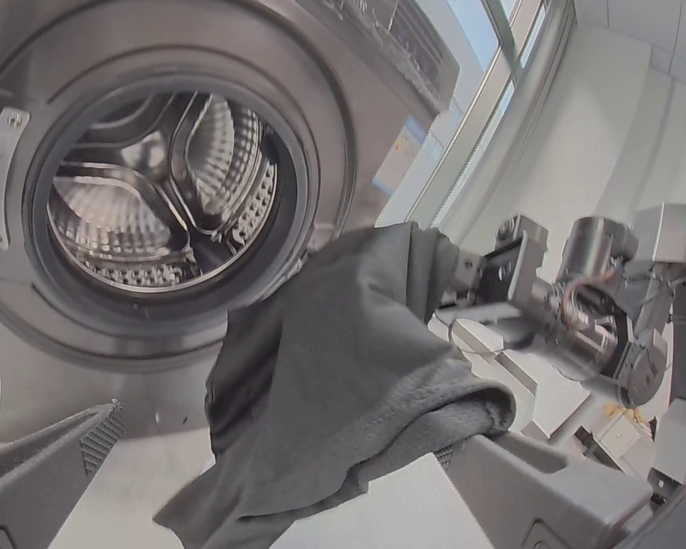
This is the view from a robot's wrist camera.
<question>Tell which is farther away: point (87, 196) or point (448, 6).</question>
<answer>Point (448, 6)</answer>
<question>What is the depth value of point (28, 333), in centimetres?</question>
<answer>About 22.4 centimetres</answer>
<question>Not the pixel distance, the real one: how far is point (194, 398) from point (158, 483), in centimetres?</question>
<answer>About 17.6 centimetres</answer>
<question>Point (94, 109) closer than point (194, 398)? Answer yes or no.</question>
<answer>Yes</answer>
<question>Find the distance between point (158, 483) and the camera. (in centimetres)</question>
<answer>About 42.0 centimetres</answer>
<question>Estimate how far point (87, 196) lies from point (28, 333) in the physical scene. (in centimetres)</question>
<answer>About 30.7 centimetres</answer>
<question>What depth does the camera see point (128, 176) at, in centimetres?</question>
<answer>About 44.2 centimetres</answer>
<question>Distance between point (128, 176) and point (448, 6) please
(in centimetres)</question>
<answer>About 180.6 centimetres</answer>
